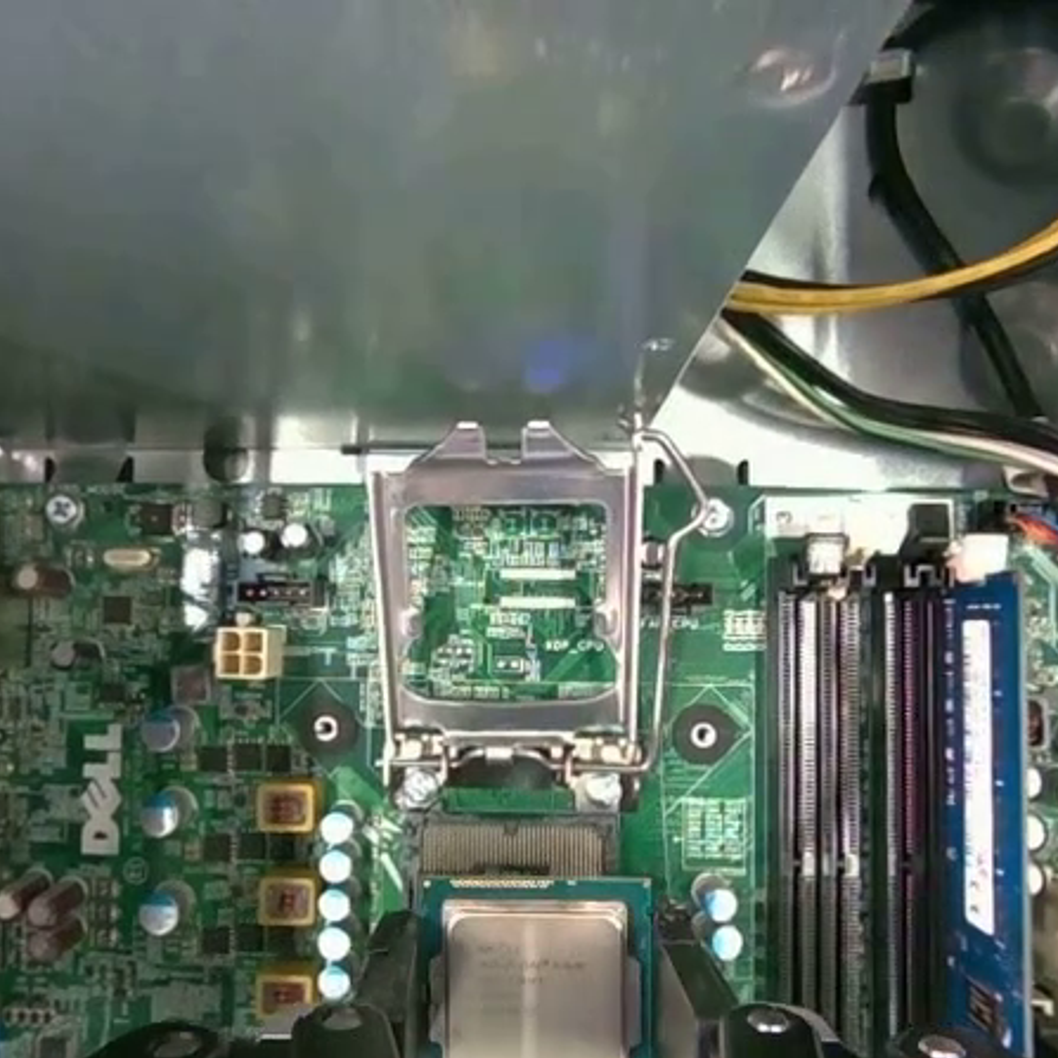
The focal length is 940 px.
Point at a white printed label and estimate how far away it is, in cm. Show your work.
Location: (973, 628)
Edge pixels: (976, 621), (980, 931)
Span in the image = √((980 - 976)² + (931 - 621)²) = 310 px
Real span ≈ 5.3 cm
Distance = focal length · real span / span in the image = 940 · 5.3 / 310 = 16.1 cm
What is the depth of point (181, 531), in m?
0.192
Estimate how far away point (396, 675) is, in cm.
18.4
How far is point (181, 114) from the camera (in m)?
0.067
